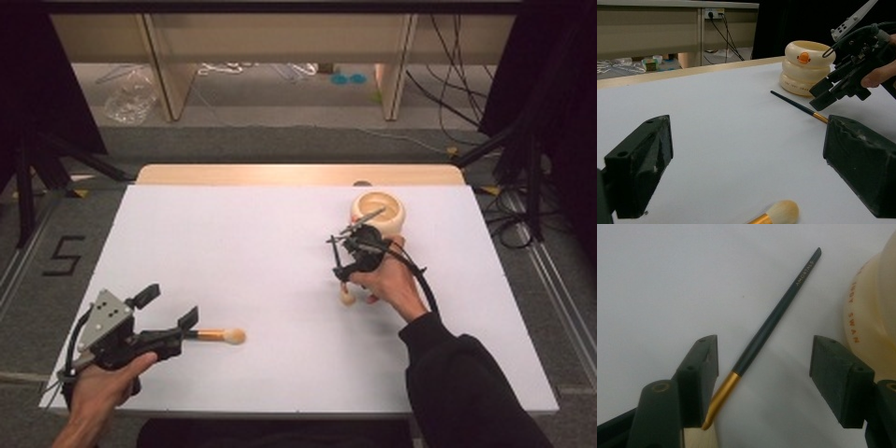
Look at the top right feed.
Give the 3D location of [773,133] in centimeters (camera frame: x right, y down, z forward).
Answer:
(4.4, 3.6, 33.4)

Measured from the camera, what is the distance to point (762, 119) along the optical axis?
0.364 metres

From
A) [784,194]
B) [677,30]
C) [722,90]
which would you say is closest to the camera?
[784,194]

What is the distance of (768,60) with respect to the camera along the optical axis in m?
0.718

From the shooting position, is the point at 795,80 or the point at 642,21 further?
the point at 642,21

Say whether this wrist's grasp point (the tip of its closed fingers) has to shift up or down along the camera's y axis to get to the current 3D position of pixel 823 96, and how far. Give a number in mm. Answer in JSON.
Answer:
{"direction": "up", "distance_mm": 34}

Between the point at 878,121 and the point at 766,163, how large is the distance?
0.856ft

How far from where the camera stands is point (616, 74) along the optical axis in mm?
1970

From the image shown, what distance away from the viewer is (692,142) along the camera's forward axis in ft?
0.961

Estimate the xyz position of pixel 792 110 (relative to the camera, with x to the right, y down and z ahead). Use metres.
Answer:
(0.089, -0.003, 0.402)

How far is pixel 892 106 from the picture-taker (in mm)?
458

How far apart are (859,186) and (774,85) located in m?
0.423

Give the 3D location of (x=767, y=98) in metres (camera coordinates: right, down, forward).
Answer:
(0.044, -0.029, 0.433)

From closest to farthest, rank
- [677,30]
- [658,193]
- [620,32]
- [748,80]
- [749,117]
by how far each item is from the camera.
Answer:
1. [658,193]
2. [749,117]
3. [748,80]
4. [620,32]
5. [677,30]

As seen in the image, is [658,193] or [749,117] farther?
[749,117]

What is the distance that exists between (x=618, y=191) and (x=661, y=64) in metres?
2.503

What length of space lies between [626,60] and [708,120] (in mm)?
2452

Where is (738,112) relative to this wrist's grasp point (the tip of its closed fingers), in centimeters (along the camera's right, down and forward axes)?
(-1.7, -0.7, 26.1)

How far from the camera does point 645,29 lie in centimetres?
150.9

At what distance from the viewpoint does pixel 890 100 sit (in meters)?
0.483

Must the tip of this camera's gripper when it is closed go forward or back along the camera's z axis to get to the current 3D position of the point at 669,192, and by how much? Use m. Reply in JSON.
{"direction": "forward", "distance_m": 0.105}

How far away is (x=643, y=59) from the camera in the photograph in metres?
2.230

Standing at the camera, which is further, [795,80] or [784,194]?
[795,80]

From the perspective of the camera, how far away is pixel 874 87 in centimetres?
31.3

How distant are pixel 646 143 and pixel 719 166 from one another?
198mm

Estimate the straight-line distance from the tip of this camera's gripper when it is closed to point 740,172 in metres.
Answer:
0.161

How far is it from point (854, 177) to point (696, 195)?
18.3 centimetres
